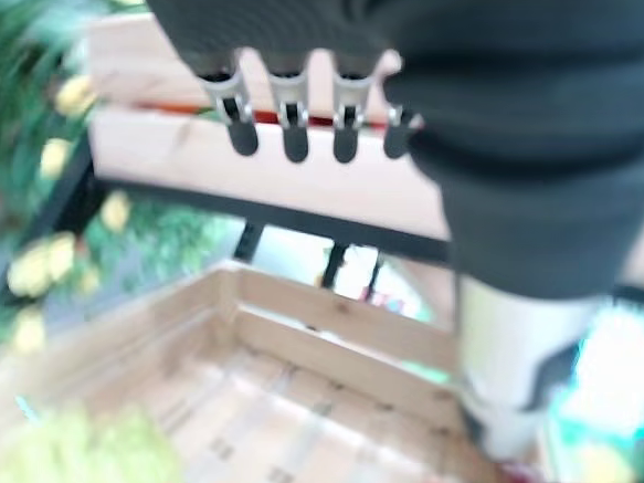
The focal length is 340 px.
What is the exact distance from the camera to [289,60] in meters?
0.10

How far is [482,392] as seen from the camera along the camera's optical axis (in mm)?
167

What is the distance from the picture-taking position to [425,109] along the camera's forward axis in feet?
0.25

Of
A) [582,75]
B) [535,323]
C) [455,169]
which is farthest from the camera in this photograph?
[535,323]

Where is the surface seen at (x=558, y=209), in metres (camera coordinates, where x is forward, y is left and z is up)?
(0.065, -0.046, 0.006)

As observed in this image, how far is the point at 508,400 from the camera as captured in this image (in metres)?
0.16

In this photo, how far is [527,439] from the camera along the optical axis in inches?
7.44

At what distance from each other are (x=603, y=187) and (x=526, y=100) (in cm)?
2.7

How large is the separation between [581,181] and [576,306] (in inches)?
2.74

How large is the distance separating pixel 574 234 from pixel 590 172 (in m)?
0.03

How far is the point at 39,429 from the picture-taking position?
22.2 cm

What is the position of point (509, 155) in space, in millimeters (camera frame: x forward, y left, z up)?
(67, -37, 17)

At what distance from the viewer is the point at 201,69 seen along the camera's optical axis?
3.83 inches

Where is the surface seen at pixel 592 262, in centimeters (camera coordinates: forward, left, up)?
(9.7, -7.9, -0.6)

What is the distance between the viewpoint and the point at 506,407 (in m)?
0.17

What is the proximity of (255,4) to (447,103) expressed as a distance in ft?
0.13

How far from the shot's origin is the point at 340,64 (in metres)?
0.10

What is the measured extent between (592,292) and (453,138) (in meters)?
0.08

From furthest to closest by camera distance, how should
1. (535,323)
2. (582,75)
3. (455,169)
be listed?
(535,323) > (455,169) > (582,75)

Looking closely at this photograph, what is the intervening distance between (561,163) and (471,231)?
0.137 feet

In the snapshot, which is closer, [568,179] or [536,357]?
[568,179]

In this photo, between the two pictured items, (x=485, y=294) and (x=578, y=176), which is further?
(x=485, y=294)

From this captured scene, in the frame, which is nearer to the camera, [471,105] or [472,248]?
[471,105]
